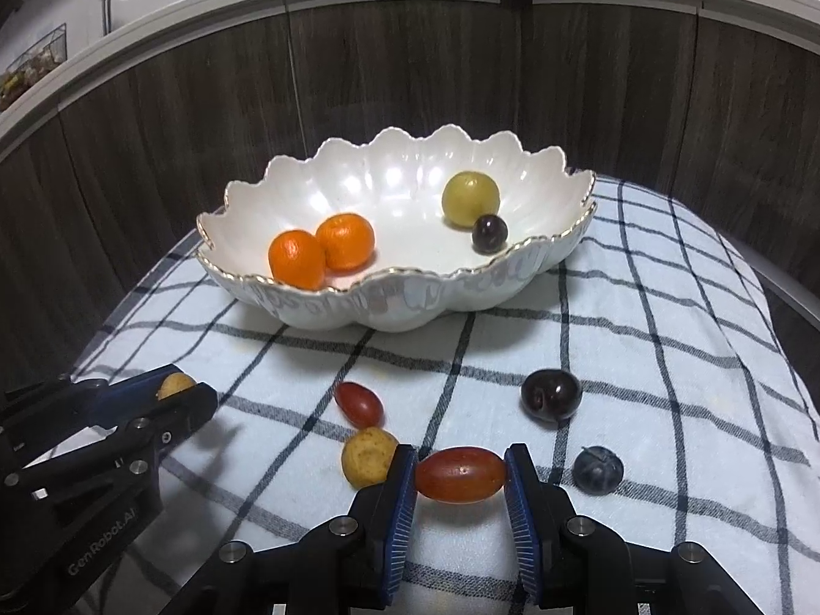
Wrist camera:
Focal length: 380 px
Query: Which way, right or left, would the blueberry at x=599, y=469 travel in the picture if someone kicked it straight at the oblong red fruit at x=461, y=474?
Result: left
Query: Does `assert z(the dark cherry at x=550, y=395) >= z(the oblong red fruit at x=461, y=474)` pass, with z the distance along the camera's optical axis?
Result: yes
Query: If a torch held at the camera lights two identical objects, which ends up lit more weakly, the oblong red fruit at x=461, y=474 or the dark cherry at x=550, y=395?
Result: the dark cherry
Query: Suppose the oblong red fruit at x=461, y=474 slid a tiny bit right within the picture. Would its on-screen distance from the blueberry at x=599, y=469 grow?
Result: no
